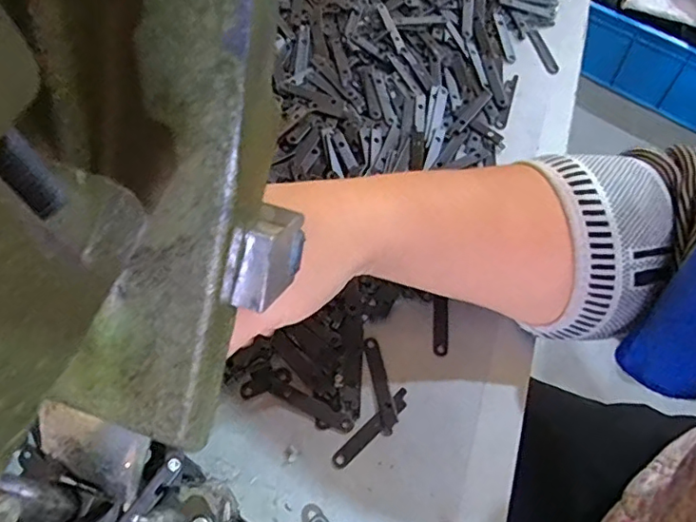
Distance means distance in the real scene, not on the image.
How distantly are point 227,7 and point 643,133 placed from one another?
5.223 feet

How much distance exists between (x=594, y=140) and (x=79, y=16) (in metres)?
1.586

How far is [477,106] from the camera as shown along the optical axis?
1.339ft

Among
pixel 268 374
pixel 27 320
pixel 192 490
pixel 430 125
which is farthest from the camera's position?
pixel 430 125

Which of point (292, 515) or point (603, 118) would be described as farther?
point (603, 118)

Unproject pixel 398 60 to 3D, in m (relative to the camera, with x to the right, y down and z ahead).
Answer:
(0.040, -0.156, 0.422)

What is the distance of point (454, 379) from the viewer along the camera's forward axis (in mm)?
321

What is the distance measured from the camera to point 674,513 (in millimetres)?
281

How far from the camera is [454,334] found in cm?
33.2

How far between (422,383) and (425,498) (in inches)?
2.31

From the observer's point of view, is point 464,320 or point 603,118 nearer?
point 464,320

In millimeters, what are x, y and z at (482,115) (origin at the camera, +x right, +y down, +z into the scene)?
(100, -108, 404)

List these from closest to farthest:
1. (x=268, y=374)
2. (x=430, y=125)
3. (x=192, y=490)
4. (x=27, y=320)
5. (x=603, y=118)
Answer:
(x=27, y=320)
(x=192, y=490)
(x=268, y=374)
(x=430, y=125)
(x=603, y=118)

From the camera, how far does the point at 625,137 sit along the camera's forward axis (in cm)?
144.4

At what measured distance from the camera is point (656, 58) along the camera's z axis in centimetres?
132.2

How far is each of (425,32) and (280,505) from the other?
0.355 metres

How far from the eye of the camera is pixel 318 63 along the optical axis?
0.418 m

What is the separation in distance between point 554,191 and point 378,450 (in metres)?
0.164

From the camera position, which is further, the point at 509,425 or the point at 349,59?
the point at 349,59

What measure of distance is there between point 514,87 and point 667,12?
3.854 feet

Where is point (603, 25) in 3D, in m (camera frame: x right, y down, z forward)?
(0.641, -0.591, 1.353)

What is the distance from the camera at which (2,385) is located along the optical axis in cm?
7.3

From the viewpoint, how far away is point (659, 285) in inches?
11.27
